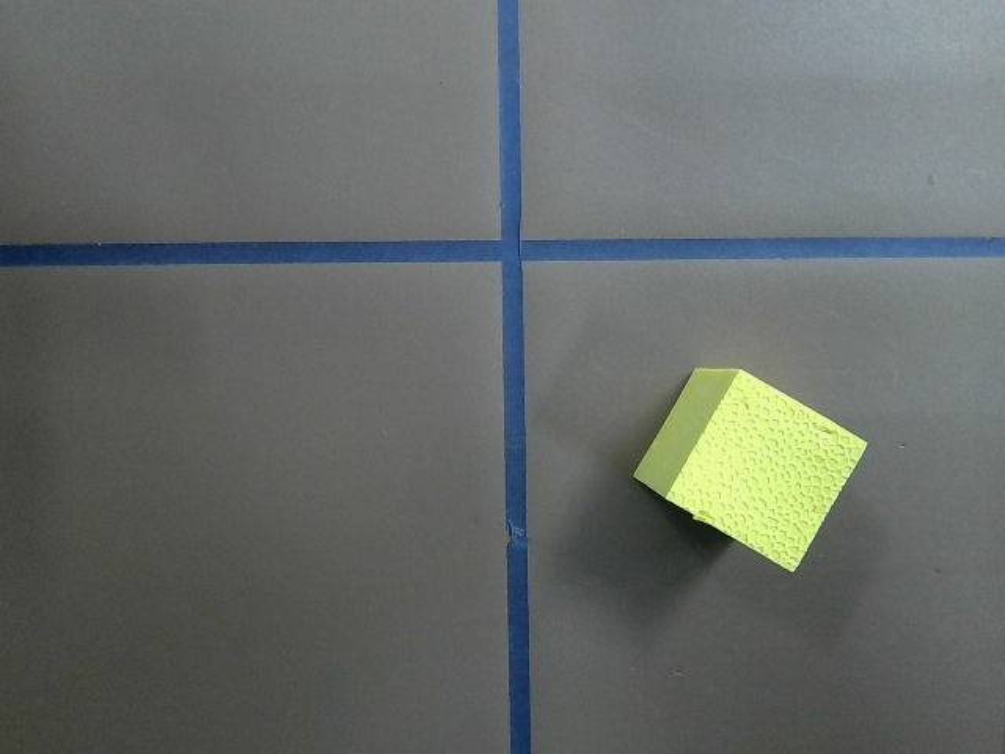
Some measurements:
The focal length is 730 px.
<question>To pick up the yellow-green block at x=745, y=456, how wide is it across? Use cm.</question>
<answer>7.8 centimetres</answer>
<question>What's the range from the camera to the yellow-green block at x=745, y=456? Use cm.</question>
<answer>29.0 centimetres</answer>
